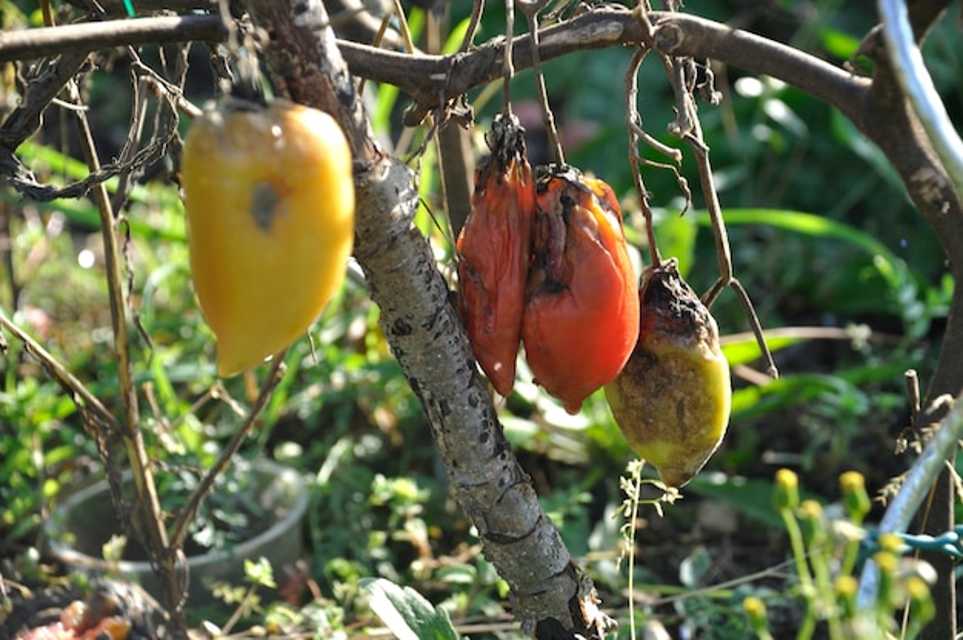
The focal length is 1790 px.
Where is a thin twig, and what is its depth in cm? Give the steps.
Location: (128, 399)
Edge pixels: (73, 80), (174, 634)
Size in the image = √((174 − 73)² + (634 − 80)²) = 563 px
Real size ≈ 24.0 cm
Distance from the camera = focal length × real size ÷ size in the image = 1790 × 24.0 ÷ 563 = 76.3 cm
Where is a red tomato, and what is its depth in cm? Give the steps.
Location: (497, 253)
Edge pixels: (497, 391), (506, 117)
Size in the image = √((506 − 497)² + (391 − 117)²) = 274 px
Real size ≈ 9.4 cm
Distance from the camera = focal length × real size ÷ size in the image = 1790 × 9.4 ÷ 274 = 61.4 cm
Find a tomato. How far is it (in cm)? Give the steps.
Location: (265, 223)
Edge pixels: (253, 365), (271, 103)
Size in the image = √((271 − 253)² + (365 − 103)²) = 263 px
Real size ≈ 7.6 cm
Distance from the camera = focal length × real size ÷ size in the image = 1790 × 7.6 ÷ 263 = 51.7 cm
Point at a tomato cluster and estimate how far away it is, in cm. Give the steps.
Location: (546, 274)
Edge pixels: (506, 117), (577, 410)
Size in the image = √((577 − 506)² + (410 − 117)²) = 301 px
Real size ≈ 10.3 cm
Distance from the camera = focal length × real size ÷ size in the image = 1790 × 10.3 ÷ 301 = 61.3 cm
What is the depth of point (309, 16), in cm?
55.7
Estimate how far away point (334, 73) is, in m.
0.564
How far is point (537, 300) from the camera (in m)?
0.611
